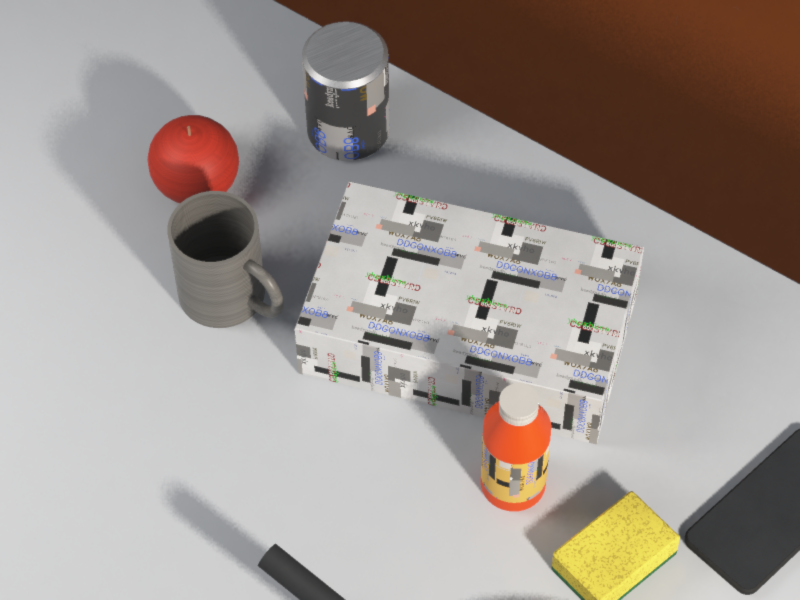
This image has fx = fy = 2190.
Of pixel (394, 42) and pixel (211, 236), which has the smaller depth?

Pixel (211, 236)

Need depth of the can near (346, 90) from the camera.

About 1.85 m

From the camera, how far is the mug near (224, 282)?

About 1.79 m

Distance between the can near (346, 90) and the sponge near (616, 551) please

About 0.46 m

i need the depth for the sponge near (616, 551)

About 1.69 m

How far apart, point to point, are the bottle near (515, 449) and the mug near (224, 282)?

About 0.29 m

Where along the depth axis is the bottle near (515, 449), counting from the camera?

About 1.67 m

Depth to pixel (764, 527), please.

About 1.73 m

